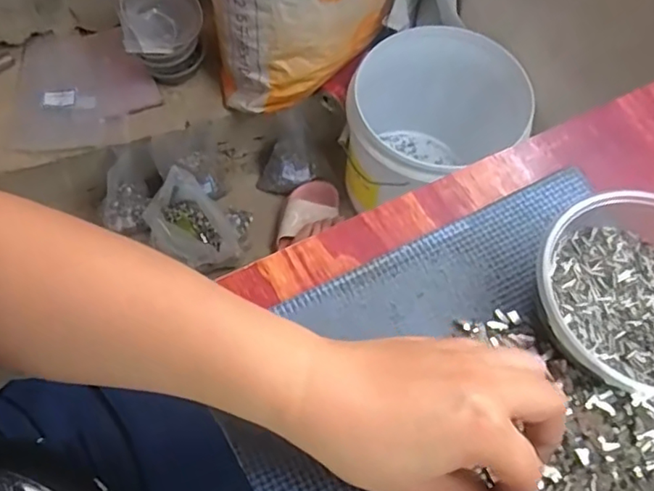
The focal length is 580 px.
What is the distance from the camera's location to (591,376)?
0.35m

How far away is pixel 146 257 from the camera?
11.25 inches

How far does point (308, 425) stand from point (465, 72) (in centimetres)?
94.9

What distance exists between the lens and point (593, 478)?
319mm

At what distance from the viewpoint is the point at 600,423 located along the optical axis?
33.0 cm

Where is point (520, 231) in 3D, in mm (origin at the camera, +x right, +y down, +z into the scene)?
(119, -8, 390)

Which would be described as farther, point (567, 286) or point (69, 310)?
point (567, 286)

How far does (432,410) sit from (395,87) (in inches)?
34.84

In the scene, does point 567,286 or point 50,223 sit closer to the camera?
point 50,223

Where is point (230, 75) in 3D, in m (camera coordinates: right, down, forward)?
(-0.173, -0.293, 0.992)

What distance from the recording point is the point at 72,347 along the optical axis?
277 millimetres

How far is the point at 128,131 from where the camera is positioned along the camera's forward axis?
96.7cm

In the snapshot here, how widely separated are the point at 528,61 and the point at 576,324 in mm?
731

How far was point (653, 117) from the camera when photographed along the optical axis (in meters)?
0.45

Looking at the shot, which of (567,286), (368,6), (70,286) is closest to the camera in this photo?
(70,286)

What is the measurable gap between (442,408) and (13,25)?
1070 millimetres

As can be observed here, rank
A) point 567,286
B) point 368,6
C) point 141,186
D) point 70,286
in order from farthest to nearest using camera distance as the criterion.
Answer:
point 141,186 → point 368,6 → point 567,286 → point 70,286

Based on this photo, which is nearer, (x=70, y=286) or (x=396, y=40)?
(x=70, y=286)

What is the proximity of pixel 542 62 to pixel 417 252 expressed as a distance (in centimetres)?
67.3

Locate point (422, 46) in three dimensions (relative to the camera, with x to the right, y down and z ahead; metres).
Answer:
(0.147, -0.327, 0.994)

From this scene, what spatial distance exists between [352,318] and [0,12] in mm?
960

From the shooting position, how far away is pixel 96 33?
104.8 centimetres

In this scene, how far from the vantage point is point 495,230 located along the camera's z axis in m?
0.39
